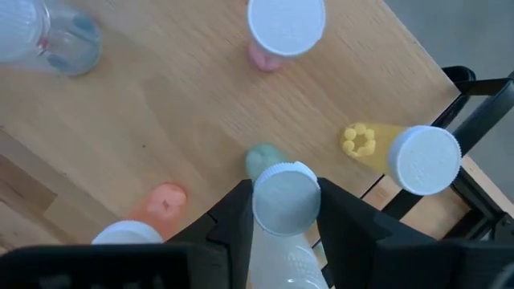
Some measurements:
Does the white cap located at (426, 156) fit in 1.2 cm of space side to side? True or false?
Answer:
false
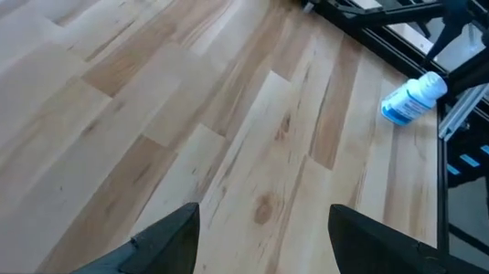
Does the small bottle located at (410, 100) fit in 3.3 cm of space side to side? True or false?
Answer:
false
